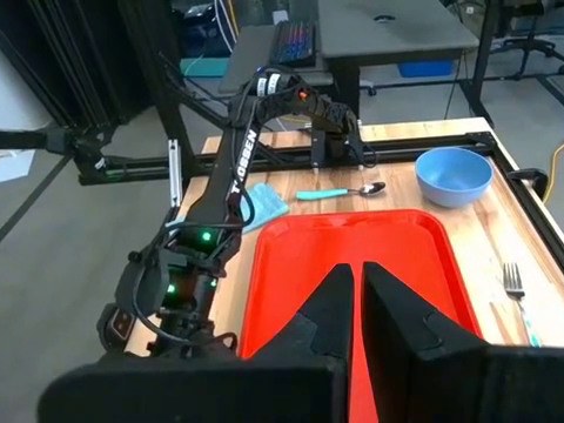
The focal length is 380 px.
**Question:** How far from the camera would you say the point at (503, 60) is?
(A) 323.9 centimetres
(B) 160.2 centimetres
**Answer:** A

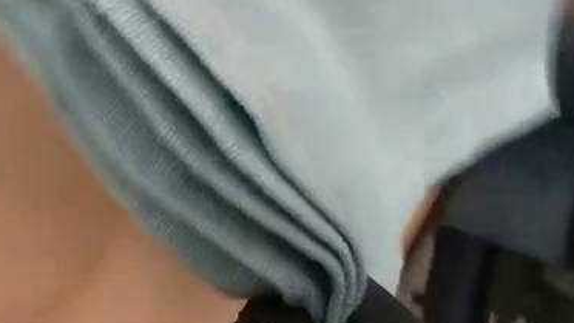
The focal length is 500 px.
**Question:** How far from the camera would you say the point at (76, 268) is?
(A) 12.4 centimetres
(B) 27.3 centimetres
(C) 18.4 centimetres
**Answer:** A

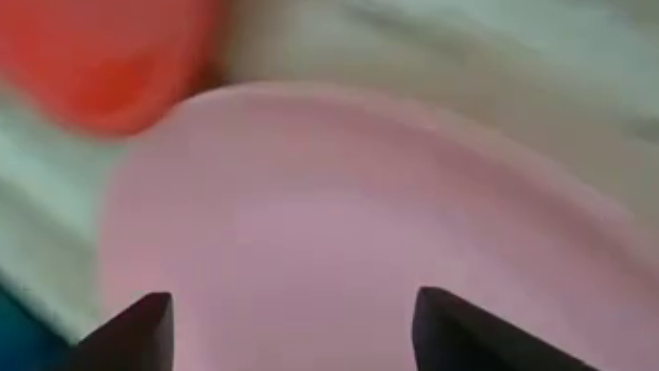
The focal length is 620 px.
**Question:** How far from the camera would you say the point at (352, 14) is?
(A) 4.7 centimetres
(B) 8.4 centimetres
(C) 15.1 centimetres
**Answer:** C

